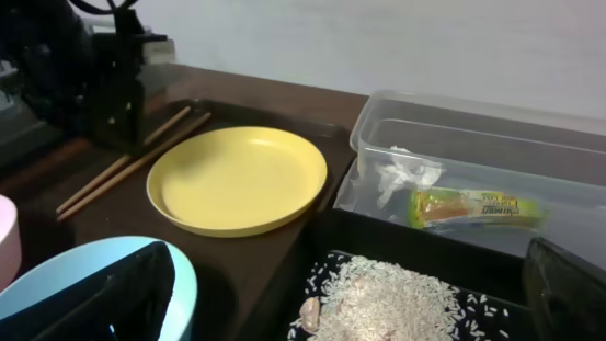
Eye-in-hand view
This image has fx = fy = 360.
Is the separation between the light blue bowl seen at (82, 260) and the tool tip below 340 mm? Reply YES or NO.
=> YES
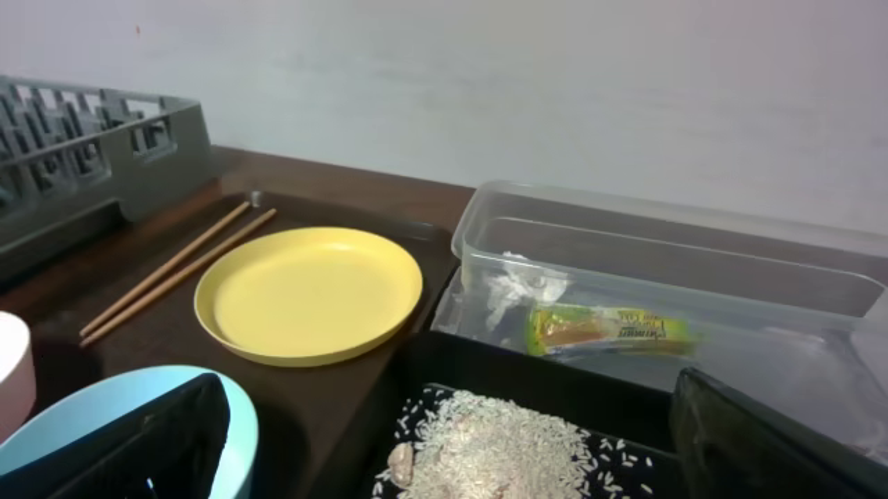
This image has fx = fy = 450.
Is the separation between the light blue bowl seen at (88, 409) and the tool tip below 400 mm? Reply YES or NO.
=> YES
